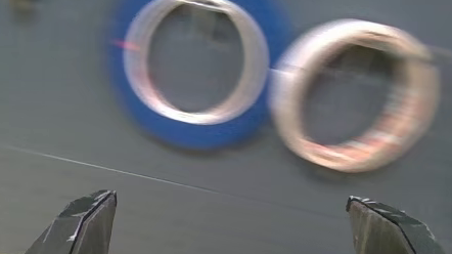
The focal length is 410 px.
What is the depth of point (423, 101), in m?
0.199
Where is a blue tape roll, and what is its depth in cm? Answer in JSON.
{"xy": [184, 134], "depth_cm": 22.9}
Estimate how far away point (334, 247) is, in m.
0.259
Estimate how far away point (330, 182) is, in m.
0.235
